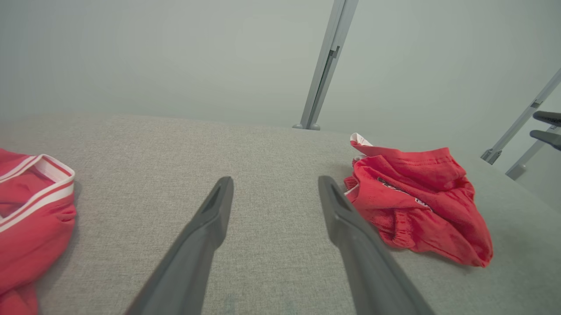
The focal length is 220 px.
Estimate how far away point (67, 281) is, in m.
0.151
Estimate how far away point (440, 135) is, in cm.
95.3
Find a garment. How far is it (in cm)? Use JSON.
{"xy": [412, 191], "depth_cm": 24.5}
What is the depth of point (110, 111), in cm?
60.6
